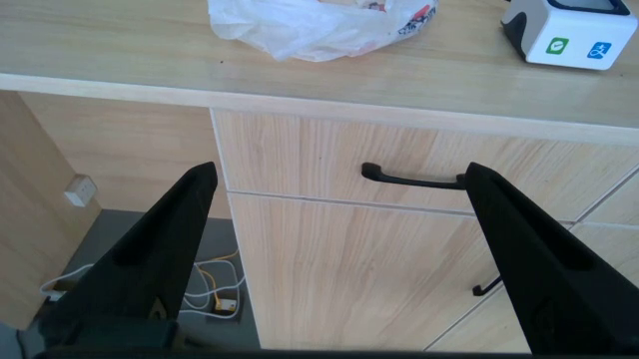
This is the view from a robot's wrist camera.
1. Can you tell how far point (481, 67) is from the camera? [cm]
33.9 cm.
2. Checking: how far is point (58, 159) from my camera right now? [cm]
104.5 cm.
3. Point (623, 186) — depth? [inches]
12.8 in.
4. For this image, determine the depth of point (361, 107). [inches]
11.5 in.
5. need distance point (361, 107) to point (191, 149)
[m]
0.846 m.
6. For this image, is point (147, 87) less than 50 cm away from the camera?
Yes.
